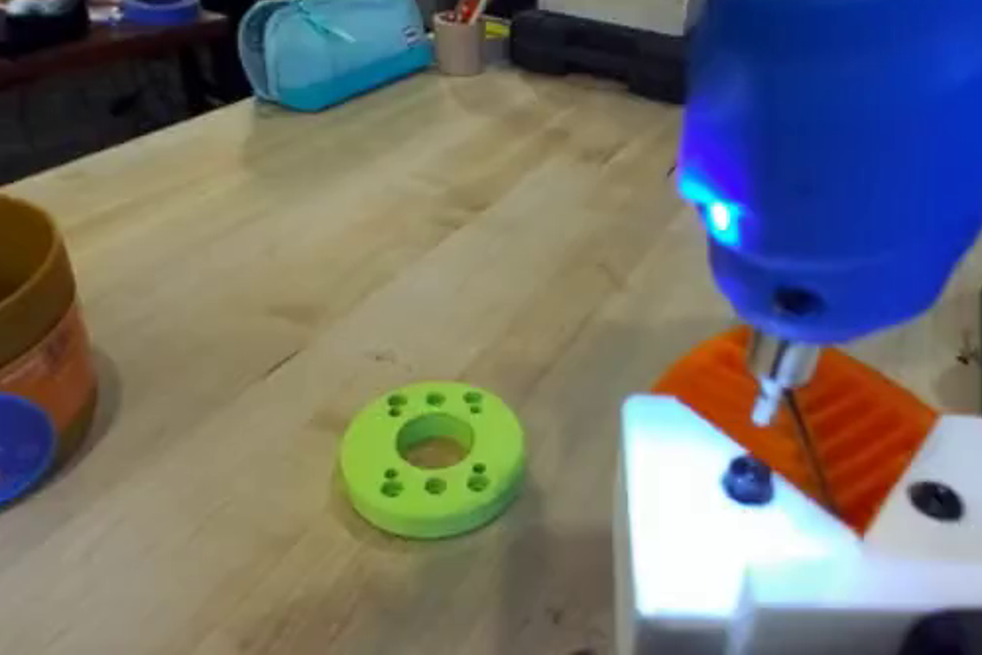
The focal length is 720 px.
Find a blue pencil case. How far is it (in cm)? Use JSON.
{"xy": [331, 42], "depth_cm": 70.6}
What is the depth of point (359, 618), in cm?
29.8
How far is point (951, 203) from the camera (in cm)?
8.7
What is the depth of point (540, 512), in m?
0.348
